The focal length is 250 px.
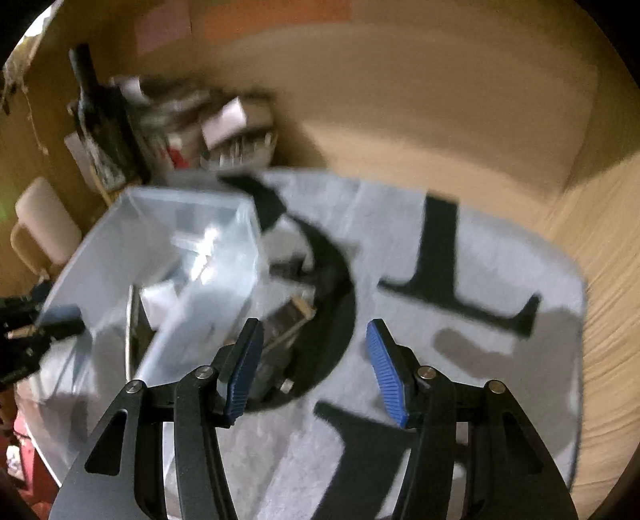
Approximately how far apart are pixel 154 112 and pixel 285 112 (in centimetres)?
18.8

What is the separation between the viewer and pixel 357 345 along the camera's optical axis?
176mm

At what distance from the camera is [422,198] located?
0.859 ft

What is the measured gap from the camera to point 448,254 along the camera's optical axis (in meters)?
0.218

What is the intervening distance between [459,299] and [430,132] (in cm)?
20.8

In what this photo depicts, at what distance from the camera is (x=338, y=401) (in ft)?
0.499

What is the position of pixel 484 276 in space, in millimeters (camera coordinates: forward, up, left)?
(199, -10, -167)

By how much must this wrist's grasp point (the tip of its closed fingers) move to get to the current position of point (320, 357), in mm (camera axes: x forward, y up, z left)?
(44, -31, -4)

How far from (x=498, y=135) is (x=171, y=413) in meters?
0.379

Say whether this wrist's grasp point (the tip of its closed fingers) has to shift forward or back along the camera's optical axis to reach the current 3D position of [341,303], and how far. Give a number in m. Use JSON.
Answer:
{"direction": "forward", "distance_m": 0.069}

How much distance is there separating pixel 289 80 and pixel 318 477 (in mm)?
411

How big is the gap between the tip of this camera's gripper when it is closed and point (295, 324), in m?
0.054

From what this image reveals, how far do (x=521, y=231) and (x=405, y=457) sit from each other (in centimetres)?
26.2

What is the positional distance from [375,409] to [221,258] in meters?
0.146

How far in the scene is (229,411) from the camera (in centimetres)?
6.5

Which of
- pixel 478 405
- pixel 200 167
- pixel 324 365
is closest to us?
pixel 478 405

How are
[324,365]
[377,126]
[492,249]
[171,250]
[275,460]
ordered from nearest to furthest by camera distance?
[275,460]
[324,365]
[492,249]
[171,250]
[377,126]

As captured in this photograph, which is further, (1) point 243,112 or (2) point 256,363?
(1) point 243,112

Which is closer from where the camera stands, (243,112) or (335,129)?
(243,112)

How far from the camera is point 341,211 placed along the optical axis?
0.855 ft

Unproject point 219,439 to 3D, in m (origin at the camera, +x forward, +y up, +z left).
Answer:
(0.135, -0.124, 0.068)

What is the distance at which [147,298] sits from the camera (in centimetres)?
15.5

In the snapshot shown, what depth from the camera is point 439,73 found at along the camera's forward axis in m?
0.189

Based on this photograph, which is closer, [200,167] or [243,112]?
[243,112]

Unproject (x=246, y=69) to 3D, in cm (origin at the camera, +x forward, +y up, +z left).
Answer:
(25.6, 27.7, 9.5)

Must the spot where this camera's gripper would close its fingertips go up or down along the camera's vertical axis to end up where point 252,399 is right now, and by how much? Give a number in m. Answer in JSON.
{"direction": "down", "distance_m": 0.059}

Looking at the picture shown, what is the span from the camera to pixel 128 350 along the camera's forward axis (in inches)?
6.24
